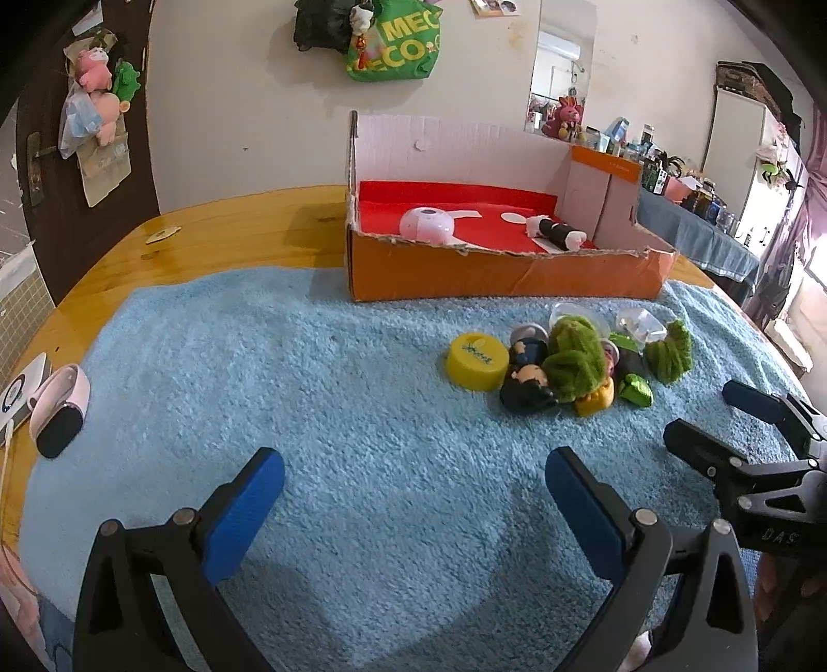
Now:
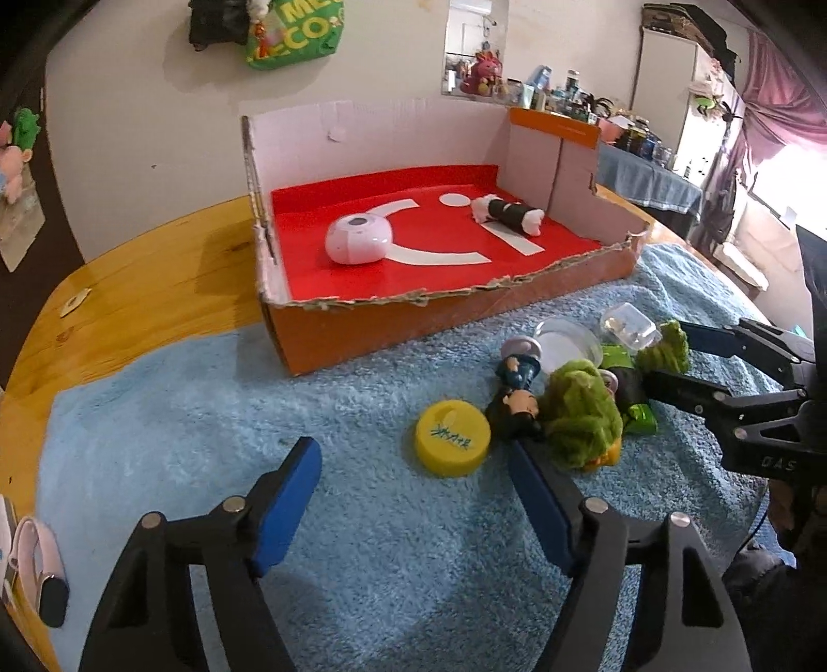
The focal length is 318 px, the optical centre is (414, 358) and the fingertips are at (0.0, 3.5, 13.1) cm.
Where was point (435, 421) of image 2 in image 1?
[467, 342]
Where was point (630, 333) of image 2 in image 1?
[643, 332]
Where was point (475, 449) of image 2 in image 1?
[494, 366]
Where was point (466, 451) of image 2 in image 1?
[487, 365]
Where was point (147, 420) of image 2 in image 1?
[219, 311]
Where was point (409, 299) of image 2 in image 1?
[454, 248]
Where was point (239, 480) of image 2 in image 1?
[289, 356]
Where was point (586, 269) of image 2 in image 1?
[608, 272]
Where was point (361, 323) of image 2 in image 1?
[416, 264]
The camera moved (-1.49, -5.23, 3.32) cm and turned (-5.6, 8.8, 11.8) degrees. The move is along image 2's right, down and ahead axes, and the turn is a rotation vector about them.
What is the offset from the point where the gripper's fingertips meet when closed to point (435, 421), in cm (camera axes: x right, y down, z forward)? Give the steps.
Match in image 1: (467, 342)
Lens distortion: small
With the camera's turn undone = (467, 342) rotated by (5.6, -8.8, -11.8) degrees = (411, 306)
Shift in y = 306 − 421 = -115 px
Pixels from centre = 306 − 358 = -52 px
Depth = (focal length × move down − pixels from centre × move ahead) / shift = (318 × (-5.23) − (-52) × 3.32) / (-115) = (-1663.14 − (-172.64)) / (-115) = -1490.5 / (-115) = 13.0 cm
Right of the camera = (x − centre x) × depth / focal length = (435 − 414) × 13.0 / 318 = 0.9 cm
Down from the camera = (y − centre y) × depth / focal length = (421 − 358) × 13.0 / 318 = 2.6 cm
Offset = (right, down, depth) − fingertips = (0.9, 2.6, 13.0) − (0.0, 3.5, 13.1) = (0.9, -0.9, -0.1) cm
Would the fingertips close on that exact spot? yes
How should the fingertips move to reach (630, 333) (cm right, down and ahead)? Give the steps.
Match in image 1: (643, 332)
Lens distortion: too large to triangulate
Depth ≈ 17.0 cm
Right of the camera ≈ 14.0 cm
Down from the camera ≈ -1.6 cm
Offset = (right, down, depth) − fingertips = (14.0, -1.6, 17.0) − (0.0, 3.5, 13.1) = (14.0, -5.1, 3.9) cm
Would the fingertips close on that exact spot? no
